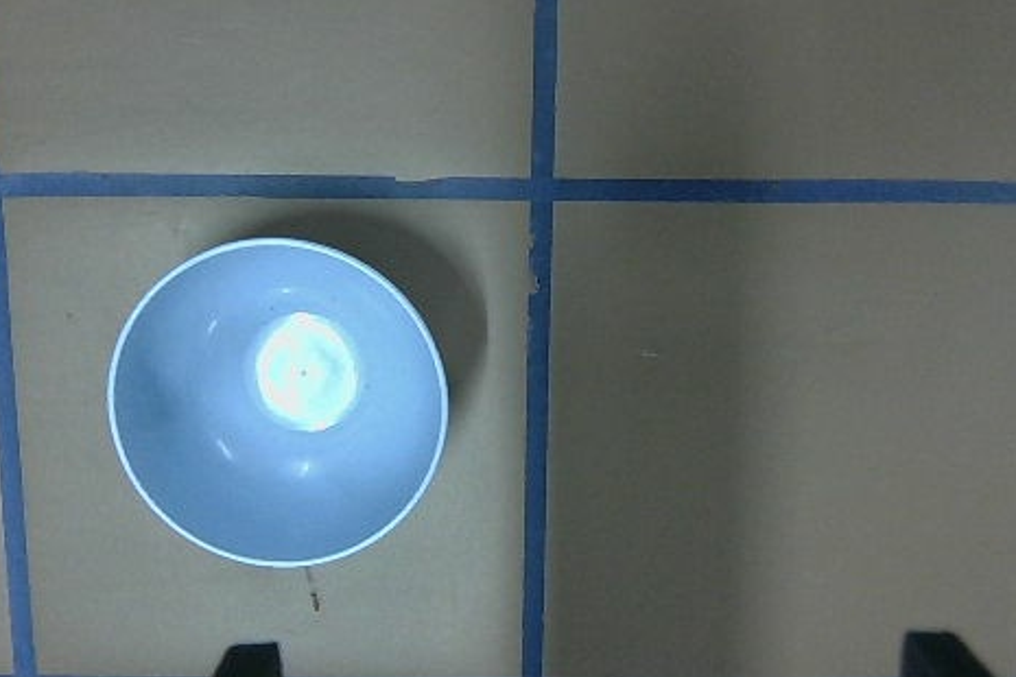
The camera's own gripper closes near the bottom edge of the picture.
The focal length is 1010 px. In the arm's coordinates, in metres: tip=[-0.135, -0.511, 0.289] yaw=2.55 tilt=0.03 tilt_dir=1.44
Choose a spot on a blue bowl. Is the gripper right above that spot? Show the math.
Blue bowl: pixel (278, 381)
Going straight down, the gripper lands at: (530, 333)
Gap right in the image ≈ -0.113 m
Gap up in the image ≈ -0.018 m
Image right, in the arm's axes = (cos(yaw), sin(yaw)) = (cos(2.55), sin(2.55)) = (-0.830, 0.558)
Image up, in the arm's axes = (-sin(yaw), cos(yaw)) = (-0.558, -0.830)
Move = gap right × image right + gap up × image up = -0.113 × (-0.830, 0.558) + (-0.018) × (-0.558, -0.830) = (0.104, -0.048) m
Target = tip + move = (-0.135, -0.511) + (0.104, -0.048) = (-0.031, -0.559) m
Distance to move = √(0.104² + (-0.048)²) = 0.115 m
Lined up (within 0.02 m)? 0.115 ≥ 0.02, so no
